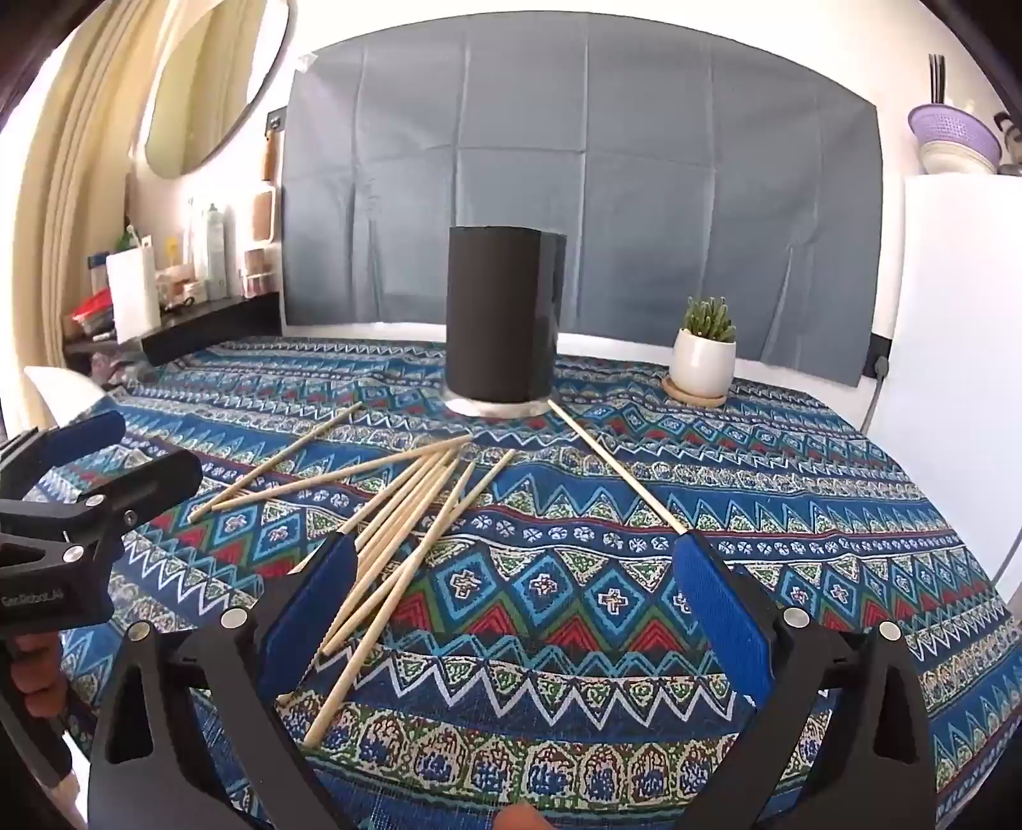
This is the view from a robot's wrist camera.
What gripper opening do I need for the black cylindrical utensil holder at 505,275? Best guess: 0.098 metres.
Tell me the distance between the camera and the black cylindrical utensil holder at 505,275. 0.299 metres, roughly.
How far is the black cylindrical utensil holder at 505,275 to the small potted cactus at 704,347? Looks like 0.232 metres.
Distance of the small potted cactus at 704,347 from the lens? Somewhere near 0.384 metres.
